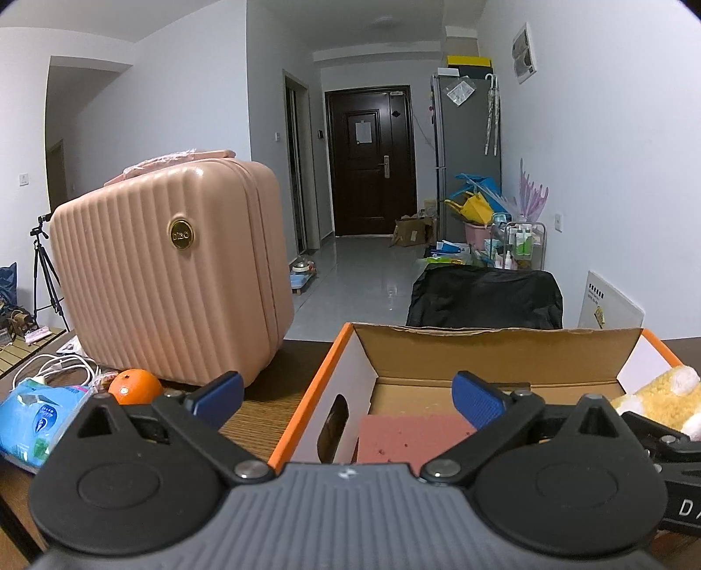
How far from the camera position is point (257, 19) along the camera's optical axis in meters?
2.033

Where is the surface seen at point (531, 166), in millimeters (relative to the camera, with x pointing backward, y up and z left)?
(-1707, 791, -1140)

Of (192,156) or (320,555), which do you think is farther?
(192,156)

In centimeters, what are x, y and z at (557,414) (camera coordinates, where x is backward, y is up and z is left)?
(-8.2, -3.7, -6.5)

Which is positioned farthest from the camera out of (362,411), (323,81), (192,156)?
(323,81)

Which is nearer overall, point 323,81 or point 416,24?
point 416,24

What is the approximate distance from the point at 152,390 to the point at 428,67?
463.9 cm

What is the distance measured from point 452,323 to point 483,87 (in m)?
2.284

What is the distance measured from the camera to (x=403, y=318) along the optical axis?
85.04 inches

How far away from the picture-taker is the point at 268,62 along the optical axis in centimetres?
238.8

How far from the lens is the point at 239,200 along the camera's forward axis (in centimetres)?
26.8

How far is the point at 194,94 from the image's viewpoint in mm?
2159

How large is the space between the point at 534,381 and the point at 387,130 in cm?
438.6

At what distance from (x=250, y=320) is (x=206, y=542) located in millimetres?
271

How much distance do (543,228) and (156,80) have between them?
10.851ft

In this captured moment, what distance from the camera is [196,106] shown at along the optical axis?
7.210ft

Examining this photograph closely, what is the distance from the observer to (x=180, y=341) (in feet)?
0.969

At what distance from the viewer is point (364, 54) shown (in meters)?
3.429

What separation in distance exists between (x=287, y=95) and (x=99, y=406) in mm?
3762

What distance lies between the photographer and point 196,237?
25.0 cm

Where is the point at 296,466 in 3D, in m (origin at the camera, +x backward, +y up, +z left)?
(-0.060, -0.035, 0.011)

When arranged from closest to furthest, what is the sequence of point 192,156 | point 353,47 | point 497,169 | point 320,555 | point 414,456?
point 320,555 < point 414,456 < point 192,156 < point 497,169 < point 353,47
